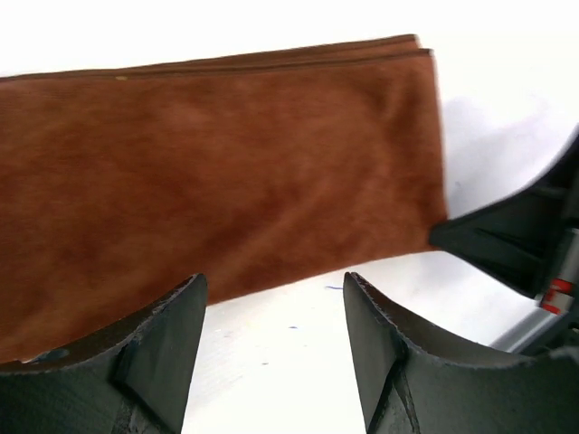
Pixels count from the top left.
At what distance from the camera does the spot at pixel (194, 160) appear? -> 20.5 centimeters.
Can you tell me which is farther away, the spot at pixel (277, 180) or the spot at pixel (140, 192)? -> The spot at pixel (277, 180).
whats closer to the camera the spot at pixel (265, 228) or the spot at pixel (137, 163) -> The spot at pixel (137, 163).
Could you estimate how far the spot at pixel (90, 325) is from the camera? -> 19.8 centimeters.
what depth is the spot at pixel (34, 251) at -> 17.9 centimeters.
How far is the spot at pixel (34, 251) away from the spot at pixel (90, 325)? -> 5.1 centimeters.
